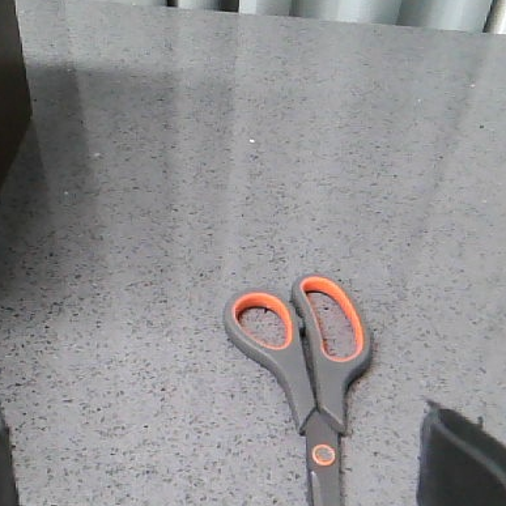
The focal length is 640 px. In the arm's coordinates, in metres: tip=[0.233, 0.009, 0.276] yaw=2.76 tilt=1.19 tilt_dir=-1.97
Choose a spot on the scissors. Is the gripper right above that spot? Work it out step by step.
Scissors: pixel (309, 365)
Going straight down, the gripper lands: below the picture
Offset right in the picture: about 0.053 m
Offset up in the picture: about 0.153 m
Picture right, in the arm's axes = (cos(yaw), sin(yaw)) = (cos(2.76), sin(2.76)) = (-0.928, 0.372)
Picture up, in the arm's axes = (-sin(yaw), cos(yaw)) = (-0.372, -0.928)
Move = offset right * picture right + offset up * picture up = 0.053 * (-0.928, 0.372) + 0.153 * (-0.372, -0.928) = (-0.106, -0.122) m
Goal = tip + move = (0.233, 0.009) + (-0.106, -0.122) = (0.127, -0.113) m
Distance to move = sqrt((-0.106)^2 + (-0.122)^2) = 0.162 m
Lined up (within 0.02 m)? 0.162 >= 0.02, so no
